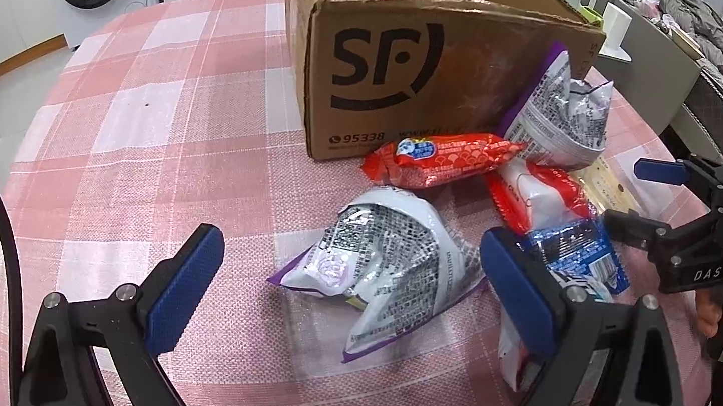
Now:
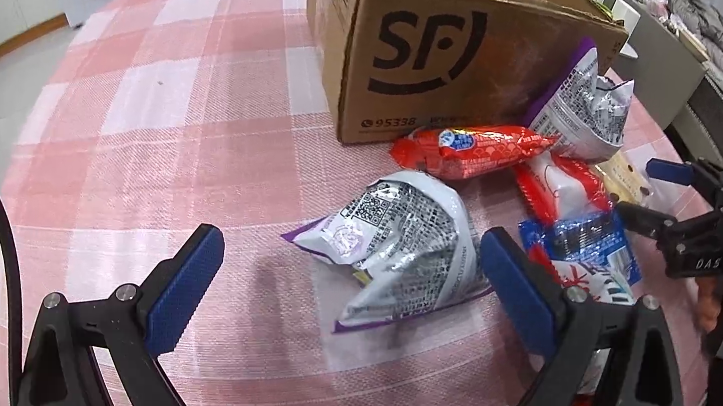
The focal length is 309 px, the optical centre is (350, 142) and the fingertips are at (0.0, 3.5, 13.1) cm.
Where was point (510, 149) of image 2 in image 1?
[475, 156]
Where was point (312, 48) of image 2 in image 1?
[289, 68]
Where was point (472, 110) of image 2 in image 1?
[441, 123]
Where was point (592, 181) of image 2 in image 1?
[571, 188]
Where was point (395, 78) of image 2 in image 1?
[357, 94]
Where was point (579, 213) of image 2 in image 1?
[556, 222]
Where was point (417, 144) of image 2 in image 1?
[380, 156]
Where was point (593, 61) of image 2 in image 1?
[564, 65]
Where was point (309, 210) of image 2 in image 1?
[280, 225]
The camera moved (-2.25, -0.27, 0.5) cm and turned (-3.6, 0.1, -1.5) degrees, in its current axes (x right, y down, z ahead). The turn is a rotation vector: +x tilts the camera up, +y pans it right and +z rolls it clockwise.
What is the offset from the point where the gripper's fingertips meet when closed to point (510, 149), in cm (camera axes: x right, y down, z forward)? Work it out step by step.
Match in image 1: (475, 156)
Lens distortion: too large to triangulate
Depth ≈ 17.6 cm
Right of the camera ≈ 10.1 cm
Down from the camera ≈ 0.5 cm
Offset = (right, down, depth) − fingertips = (10.1, 0.5, 17.6) − (0.0, 3.5, 13.1) = (10.1, -3.0, 4.5) cm
Is that point where the fingertips would close? no
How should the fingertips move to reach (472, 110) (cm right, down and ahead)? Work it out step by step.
Match in image 1: (441, 123)
Lens distortion: too large to triangulate
Depth ≈ 21.6 cm
Right of the camera ≈ 9.1 cm
Down from the camera ≈ -2.3 cm
Offset = (right, down, depth) − fingertips = (9.1, -2.3, 21.6) − (0.0, 3.5, 13.1) = (9.1, -5.8, 8.5) cm
Is that point where the fingertips would close? no
